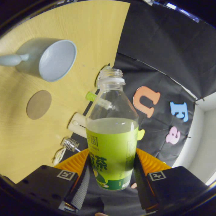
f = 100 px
The distance from the camera to the round brown coaster near 39,104 is 12 inches.
The depth at the bottle near 112,129 is 3 inches.
Comparing point 112,150 with point 75,87, the nearer to the camera is point 112,150.
Point 179,132 sits 37 inches from the camera.
Point 124,56 sits 39 inches from the camera.
The camera is separated from point 60,95 by 16 inches.
The camera is separated from point 53,120 by 18 inches.
Measured from the camera, point 168,54 is 29 inches away.
